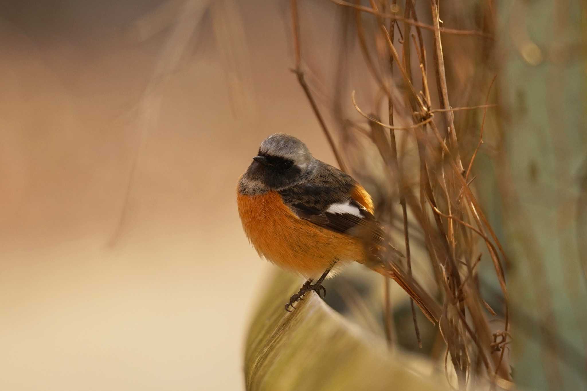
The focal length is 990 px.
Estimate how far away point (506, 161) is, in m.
0.443
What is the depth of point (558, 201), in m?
0.437
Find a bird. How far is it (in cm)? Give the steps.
Location: (314, 219)
Edges: (249, 166), (437, 319)
Size in the image = √((437 - 249)² + (319 - 166)²) = 242 px
Real size ≈ 12.5 cm
Depth = focal length · real size / size in the image = 990 · 12.5 / 242 = 51.1 cm
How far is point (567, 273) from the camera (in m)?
0.443
